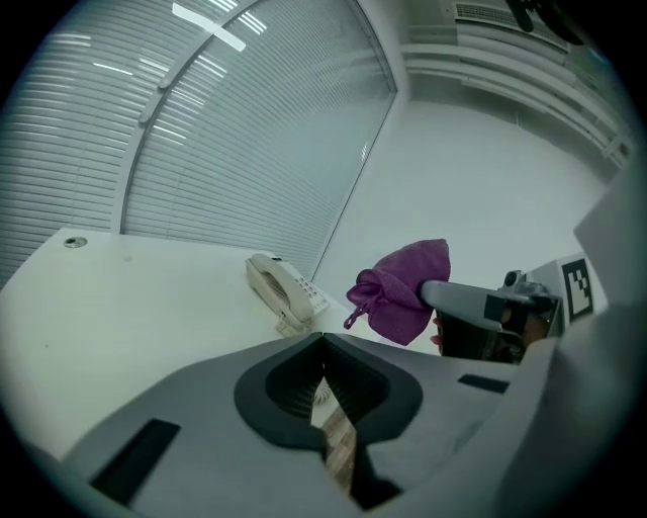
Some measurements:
In the depth comparison of the point at 186,217 and the point at 319,194, the closer one is the point at 186,217.
In camera coordinates, the point at 439,216 has a depth of 84.7 cm.
As the crow flies, the point at 439,216 to the point at 186,217 is 131.0 cm.
The point at 403,321 sits 13.2 cm from the camera.
The point at 229,240 is at a depth of 58.0 cm.
